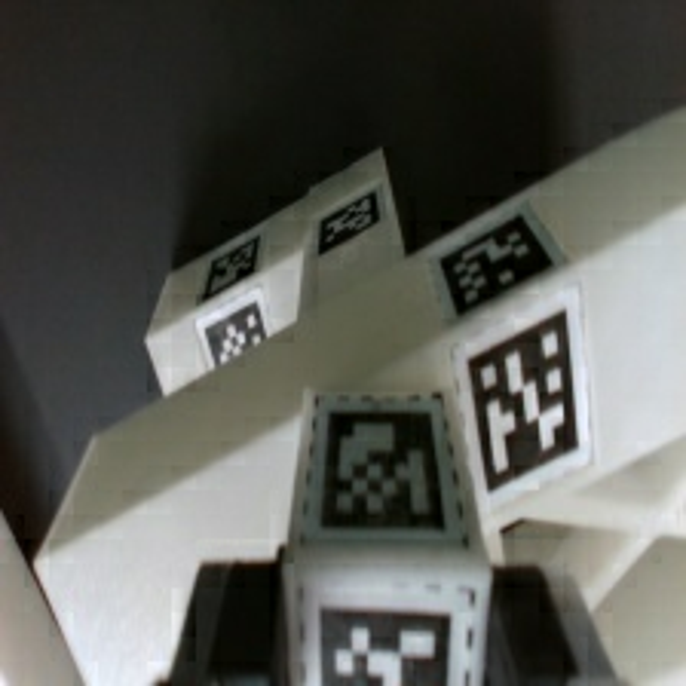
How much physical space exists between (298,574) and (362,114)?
0.143 m

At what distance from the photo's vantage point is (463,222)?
0.204 metres

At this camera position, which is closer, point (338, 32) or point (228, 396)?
point (228, 396)

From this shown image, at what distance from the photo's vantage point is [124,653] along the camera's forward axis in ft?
0.392

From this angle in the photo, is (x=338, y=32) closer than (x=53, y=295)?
Yes

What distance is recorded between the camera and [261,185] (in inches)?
7.86

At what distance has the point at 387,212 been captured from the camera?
15.1 centimetres

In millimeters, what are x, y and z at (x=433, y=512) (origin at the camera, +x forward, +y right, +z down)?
(74, 13, 15)

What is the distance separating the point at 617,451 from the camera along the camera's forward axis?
115mm

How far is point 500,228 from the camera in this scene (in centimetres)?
12.2

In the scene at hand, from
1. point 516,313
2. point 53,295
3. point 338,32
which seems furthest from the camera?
point 53,295

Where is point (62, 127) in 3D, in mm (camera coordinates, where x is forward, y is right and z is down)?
(191, -112, -47)

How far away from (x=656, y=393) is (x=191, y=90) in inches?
6.51

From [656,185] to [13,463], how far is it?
25.8 centimetres

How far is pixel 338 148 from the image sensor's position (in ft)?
0.644

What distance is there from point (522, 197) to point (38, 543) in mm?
238

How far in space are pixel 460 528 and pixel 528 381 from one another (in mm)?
46

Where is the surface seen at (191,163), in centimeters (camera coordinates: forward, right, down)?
(19.6, -6.3, -4.0)

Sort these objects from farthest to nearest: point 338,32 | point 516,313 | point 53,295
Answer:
point 53,295
point 338,32
point 516,313

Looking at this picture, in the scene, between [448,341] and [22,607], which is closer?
[448,341]

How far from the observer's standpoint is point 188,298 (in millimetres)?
186

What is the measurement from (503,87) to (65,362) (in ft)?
0.650

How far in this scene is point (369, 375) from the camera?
10.7 cm
